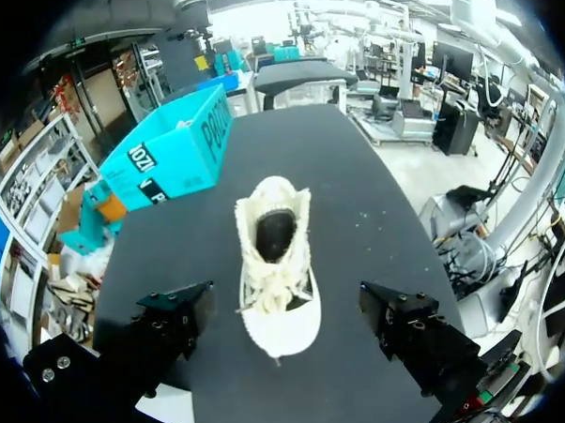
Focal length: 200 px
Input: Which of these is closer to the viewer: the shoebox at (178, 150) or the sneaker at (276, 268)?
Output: The sneaker.
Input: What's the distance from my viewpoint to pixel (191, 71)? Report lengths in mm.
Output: About 1265 millimeters.
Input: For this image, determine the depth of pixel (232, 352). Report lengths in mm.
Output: About 206 millimeters.
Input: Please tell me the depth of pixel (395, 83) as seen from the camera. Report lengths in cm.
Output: About 252.8 centimeters.
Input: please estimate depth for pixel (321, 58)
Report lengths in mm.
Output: About 2161 millimeters.
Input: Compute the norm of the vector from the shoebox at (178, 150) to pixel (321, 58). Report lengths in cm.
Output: About 284.3 centimeters.
